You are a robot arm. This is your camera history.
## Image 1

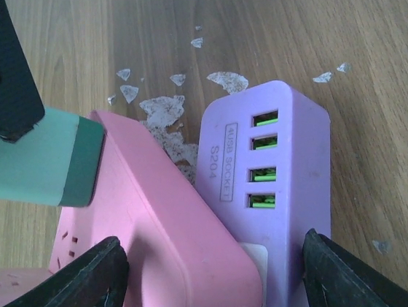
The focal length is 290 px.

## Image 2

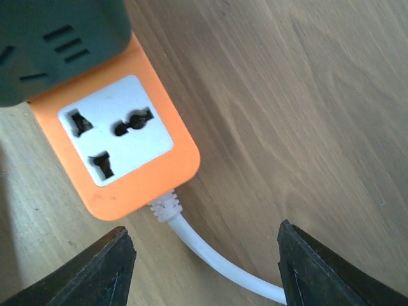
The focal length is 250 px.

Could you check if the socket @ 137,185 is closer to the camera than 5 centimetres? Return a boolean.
false
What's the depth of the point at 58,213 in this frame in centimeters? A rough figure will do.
12 centimetres
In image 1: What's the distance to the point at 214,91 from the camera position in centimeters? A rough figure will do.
17 centimetres
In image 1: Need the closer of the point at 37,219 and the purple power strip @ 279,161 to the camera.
the purple power strip @ 279,161
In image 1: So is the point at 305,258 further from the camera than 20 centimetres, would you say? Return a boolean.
false
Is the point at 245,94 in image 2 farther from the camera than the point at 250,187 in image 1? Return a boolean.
true
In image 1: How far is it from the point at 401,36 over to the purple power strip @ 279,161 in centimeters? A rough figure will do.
10 centimetres
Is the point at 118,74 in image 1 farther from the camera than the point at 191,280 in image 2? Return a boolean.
true
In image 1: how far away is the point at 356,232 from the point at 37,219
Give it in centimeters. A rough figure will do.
20 centimetres
